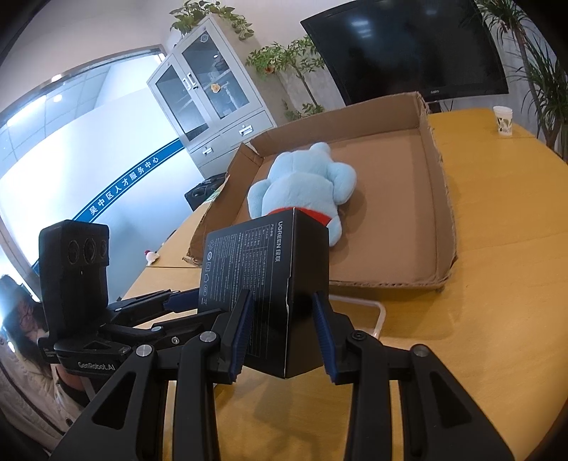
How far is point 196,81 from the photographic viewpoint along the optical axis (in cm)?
115.8

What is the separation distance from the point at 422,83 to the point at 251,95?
41.16 inches

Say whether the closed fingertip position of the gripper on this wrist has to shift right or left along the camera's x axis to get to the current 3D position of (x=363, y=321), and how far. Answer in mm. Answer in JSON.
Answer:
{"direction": "right", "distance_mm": 98}

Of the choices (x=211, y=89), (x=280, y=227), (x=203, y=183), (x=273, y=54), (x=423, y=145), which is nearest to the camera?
(x=280, y=227)

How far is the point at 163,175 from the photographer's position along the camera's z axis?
4.893 ft

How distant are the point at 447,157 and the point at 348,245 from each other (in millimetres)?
387

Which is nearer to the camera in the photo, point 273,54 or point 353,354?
point 353,354

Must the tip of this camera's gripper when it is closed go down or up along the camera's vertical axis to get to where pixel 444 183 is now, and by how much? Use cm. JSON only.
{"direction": "up", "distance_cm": 9.4}

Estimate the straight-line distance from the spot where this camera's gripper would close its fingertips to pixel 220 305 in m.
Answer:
0.044

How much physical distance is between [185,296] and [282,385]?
0.518 feet

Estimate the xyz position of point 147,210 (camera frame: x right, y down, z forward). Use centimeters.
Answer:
(-98.6, -17.3, 140.2)

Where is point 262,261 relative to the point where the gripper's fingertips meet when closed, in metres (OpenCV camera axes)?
(-0.012, -0.020, 0.002)

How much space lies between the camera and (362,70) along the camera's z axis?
943 mm

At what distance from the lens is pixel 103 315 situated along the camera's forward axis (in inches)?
4.69

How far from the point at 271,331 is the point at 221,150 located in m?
1.586

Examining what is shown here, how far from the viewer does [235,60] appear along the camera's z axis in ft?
3.252

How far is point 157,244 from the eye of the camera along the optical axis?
4.921 ft

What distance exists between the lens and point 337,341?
7.7 centimetres

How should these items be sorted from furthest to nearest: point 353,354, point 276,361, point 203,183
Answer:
point 203,183 → point 276,361 → point 353,354

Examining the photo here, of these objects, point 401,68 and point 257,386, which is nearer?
point 257,386

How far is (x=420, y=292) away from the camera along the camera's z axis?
0.223 m

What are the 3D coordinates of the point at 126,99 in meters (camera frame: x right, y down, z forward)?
(-1.208, -1.054, 1.143)

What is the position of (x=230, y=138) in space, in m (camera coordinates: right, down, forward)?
(-0.348, -0.663, 1.389)

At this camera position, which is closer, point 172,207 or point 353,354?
point 353,354

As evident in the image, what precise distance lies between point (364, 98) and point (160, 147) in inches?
59.48

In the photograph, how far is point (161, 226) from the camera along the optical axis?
4.973 ft

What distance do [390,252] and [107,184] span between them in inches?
63.16
